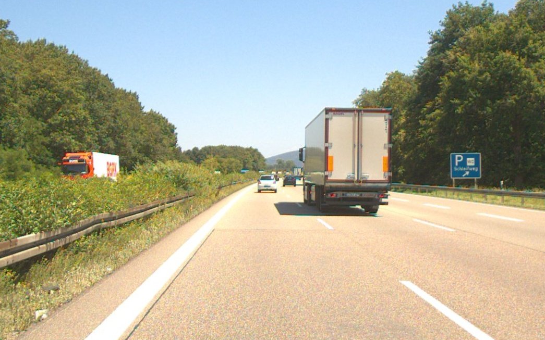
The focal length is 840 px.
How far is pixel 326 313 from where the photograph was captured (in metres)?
9.31

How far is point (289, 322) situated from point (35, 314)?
105 inches

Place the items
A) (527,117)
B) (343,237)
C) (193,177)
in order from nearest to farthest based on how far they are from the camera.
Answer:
(343,237), (193,177), (527,117)

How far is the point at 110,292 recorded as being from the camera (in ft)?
35.2

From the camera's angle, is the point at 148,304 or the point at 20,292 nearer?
the point at 20,292

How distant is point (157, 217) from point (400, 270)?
1083 cm

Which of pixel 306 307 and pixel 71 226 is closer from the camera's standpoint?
pixel 306 307

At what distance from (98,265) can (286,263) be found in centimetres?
328

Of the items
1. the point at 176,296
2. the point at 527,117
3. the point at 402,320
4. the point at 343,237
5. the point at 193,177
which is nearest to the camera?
the point at 402,320

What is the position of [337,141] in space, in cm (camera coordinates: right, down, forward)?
(244, -101, 3147)

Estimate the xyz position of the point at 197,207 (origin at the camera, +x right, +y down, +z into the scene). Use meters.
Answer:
(-3.12, 1.49, 34.93)

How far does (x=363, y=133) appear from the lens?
31466mm

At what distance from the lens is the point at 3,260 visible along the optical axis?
9.82 meters

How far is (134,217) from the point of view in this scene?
20.2 m

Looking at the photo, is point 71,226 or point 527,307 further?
point 71,226

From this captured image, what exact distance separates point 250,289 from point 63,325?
3433mm

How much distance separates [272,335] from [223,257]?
7.59 metres

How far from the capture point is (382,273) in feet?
43.6

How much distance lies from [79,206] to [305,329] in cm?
627

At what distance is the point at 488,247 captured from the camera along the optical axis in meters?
18.4

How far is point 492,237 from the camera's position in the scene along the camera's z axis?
21.2 meters

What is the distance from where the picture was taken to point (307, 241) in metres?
19.4

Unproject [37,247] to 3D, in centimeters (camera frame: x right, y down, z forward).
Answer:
(-316, 100, 1133)
